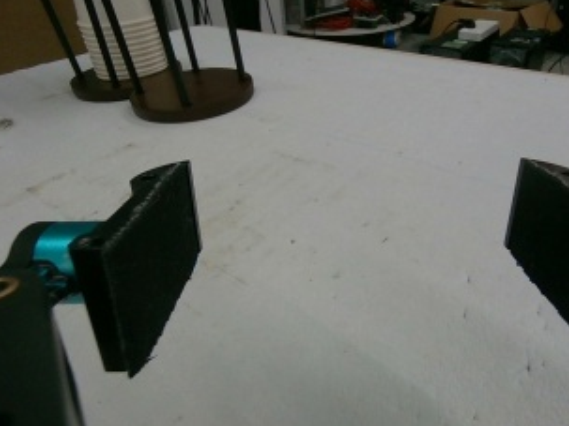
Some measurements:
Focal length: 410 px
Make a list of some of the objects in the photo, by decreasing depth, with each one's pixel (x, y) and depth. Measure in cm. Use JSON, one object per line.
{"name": "white round table", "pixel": [363, 36], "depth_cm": 275.3}
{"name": "white paper cup", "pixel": [147, 68], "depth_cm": 39.6}
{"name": "white paper cup", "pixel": [147, 62], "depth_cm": 39.5}
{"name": "white paper cup", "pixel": [143, 53], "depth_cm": 38.9}
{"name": "white paper cup", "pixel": [147, 23], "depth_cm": 38.2}
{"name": "white paper cup", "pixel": [132, 38], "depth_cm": 37.6}
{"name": "white paper cup", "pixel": [130, 42], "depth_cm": 37.5}

